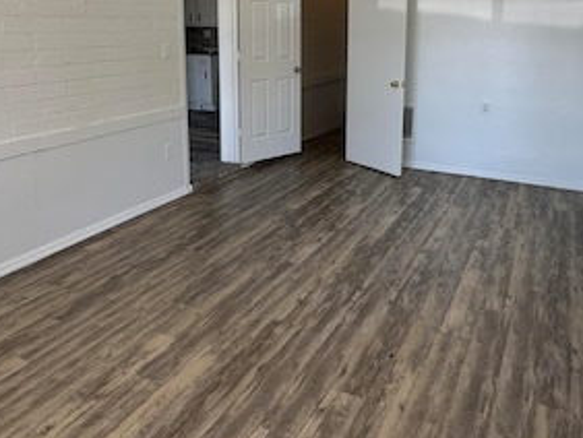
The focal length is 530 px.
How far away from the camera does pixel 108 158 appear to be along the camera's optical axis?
3773 millimetres

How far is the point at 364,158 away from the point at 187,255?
95.0 inches

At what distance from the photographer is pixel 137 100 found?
3.88m

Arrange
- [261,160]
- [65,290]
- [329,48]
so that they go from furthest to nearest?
[329,48]
[261,160]
[65,290]

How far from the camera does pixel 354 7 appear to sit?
193 inches

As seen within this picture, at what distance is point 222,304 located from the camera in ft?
9.63

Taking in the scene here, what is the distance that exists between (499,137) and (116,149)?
3334mm

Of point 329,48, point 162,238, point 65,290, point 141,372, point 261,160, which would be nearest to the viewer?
point 141,372

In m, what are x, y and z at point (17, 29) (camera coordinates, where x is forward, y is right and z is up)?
(2.98, -1.57, 1.10)

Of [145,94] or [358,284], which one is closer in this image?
[358,284]

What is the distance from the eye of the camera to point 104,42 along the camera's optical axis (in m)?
3.50

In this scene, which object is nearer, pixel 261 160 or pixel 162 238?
pixel 162 238

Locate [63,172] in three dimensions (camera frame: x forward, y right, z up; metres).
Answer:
(3.48, -1.45, 0.33)

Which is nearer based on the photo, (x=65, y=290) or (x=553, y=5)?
(x=65, y=290)

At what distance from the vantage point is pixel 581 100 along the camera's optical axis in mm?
4333

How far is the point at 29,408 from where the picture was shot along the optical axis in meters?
2.28

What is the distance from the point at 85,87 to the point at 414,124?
3.10m

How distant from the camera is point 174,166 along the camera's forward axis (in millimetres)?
4386

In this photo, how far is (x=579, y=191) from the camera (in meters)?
4.59

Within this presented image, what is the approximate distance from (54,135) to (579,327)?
3.14 metres

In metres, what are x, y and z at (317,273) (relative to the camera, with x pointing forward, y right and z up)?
(3.23, 0.16, -0.28)

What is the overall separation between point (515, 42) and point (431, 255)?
2.32 metres

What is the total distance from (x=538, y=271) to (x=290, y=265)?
149 cm
